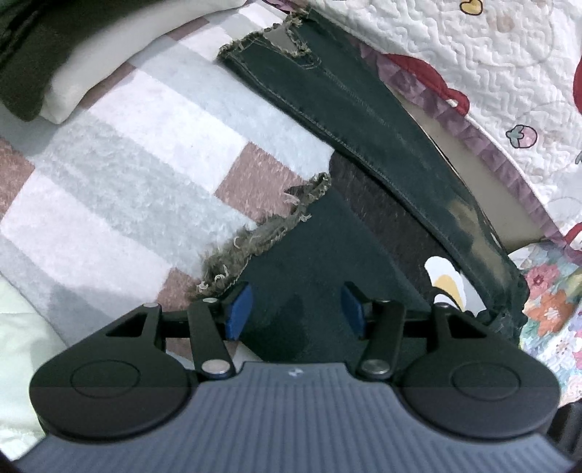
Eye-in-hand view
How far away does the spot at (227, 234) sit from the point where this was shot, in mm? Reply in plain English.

The range from the camera to the spot at (227, 234) is 205 mm.

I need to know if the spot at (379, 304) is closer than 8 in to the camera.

Yep.

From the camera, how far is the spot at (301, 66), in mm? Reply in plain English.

The distance from the camera to the spot at (301, 66) is 312 mm.

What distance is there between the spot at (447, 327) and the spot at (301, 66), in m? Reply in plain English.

The actual distance between the spot at (447, 327) and the spot at (301, 66) is close to 0.339 m.

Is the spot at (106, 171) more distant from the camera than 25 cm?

Nope.

